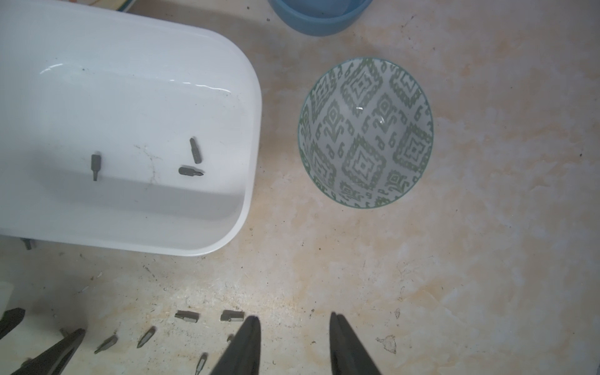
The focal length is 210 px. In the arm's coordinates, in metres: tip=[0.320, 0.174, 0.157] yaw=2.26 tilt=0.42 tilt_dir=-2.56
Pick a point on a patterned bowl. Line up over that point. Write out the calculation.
Patterned bowl: pixel (365, 124)
Spot straight below the gripper: (295, 238)
Error right in the image ≈ 0.073 m
Error up in the image ≈ 0.116 m
Image right, in the arm's axes = (cos(yaw), sin(yaw)) = (cos(2.26), sin(2.26)) = (-0.636, 0.772)
Image up, in the arm's axes = (-sin(yaw), cos(yaw)) = (-0.772, -0.636)
Move = error right × image right + error up × image up = 0.073 × (-0.636, 0.772) + 0.116 × (-0.772, -0.636) = (-0.136, -0.017) m
Target = tip + move = (0.320, 0.174) + (-0.136, -0.017) = (0.184, 0.157) m
Distance to move = √((-0.136)² + (-0.017)²) = 0.137 m
Lined up before moving (within 0.02 m)? 0.137 ≥ 0.02, so no
